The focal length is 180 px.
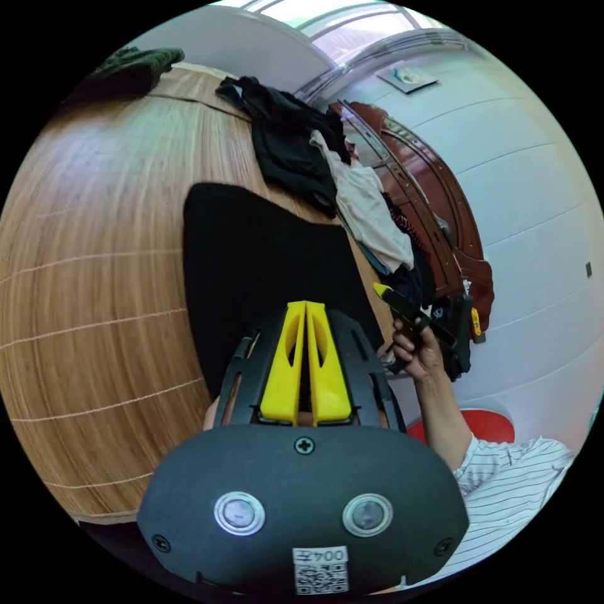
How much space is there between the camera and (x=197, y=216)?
0.580 ft

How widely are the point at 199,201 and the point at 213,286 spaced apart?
4.85 inches

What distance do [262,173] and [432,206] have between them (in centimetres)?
126.7

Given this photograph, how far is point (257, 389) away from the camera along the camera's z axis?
0.224ft

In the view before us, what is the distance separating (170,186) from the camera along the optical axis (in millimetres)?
171

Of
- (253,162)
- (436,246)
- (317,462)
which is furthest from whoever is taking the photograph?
(436,246)

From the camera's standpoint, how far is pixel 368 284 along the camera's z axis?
0.52m

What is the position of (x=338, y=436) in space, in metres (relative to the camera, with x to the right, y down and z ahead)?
(0.011, 0.042, 0.048)

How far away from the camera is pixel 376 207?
26.48 inches

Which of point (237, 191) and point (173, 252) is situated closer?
point (173, 252)

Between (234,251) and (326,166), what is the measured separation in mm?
463

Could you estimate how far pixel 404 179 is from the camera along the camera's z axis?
0.94m

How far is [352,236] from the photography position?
56.5cm

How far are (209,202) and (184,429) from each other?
267 millimetres

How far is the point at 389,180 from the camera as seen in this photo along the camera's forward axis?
3.247 ft

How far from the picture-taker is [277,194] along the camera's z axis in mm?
337

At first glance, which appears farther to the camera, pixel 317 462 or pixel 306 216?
pixel 306 216

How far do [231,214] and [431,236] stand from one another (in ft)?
3.98

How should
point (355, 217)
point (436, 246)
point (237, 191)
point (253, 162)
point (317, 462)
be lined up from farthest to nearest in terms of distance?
1. point (436, 246)
2. point (355, 217)
3. point (253, 162)
4. point (237, 191)
5. point (317, 462)

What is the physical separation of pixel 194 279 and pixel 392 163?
5.000ft

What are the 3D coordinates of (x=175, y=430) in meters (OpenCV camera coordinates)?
(-0.121, 0.115, 0.116)

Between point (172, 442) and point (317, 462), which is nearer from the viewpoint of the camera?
point (317, 462)

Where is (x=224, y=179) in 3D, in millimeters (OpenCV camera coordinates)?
(-140, -225, 243)
